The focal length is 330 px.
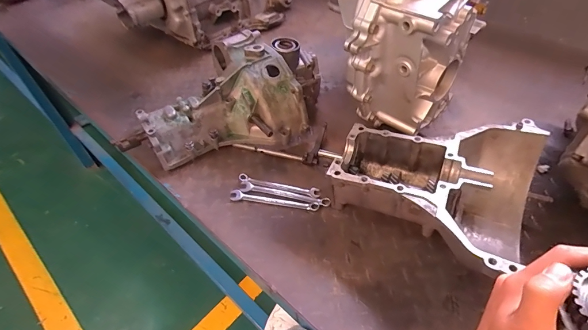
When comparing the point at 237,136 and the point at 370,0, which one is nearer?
the point at 370,0

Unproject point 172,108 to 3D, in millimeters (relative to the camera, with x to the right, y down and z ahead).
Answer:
(-233, -109, 624)

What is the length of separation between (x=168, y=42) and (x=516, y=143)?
0.963 m

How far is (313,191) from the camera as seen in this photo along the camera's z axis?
0.598 metres

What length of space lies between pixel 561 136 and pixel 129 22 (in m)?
1.113

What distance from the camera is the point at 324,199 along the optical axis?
0.583m

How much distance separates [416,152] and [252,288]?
903 millimetres

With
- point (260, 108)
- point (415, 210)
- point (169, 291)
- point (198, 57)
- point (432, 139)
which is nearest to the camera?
point (415, 210)

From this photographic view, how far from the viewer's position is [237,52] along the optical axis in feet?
2.189

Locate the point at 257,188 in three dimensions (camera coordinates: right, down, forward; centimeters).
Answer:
(-6.8, 4.3, 60.3)

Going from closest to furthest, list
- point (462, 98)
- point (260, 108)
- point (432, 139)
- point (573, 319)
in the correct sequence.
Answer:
point (573, 319)
point (432, 139)
point (260, 108)
point (462, 98)

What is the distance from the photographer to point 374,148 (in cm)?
58.3

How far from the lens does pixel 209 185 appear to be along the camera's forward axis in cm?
61.1

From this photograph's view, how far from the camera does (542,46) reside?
0.944m

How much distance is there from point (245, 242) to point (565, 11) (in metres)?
2.083

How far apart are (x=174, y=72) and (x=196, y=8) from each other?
0.181 metres

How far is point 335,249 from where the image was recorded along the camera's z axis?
52.4 centimetres

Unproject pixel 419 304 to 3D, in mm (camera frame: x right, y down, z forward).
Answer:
(178, 198, 463)

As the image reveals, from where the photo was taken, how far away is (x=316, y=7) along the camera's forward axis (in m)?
1.136

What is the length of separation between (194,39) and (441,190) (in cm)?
77.0

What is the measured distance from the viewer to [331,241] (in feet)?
1.752

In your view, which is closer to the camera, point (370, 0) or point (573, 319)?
point (573, 319)
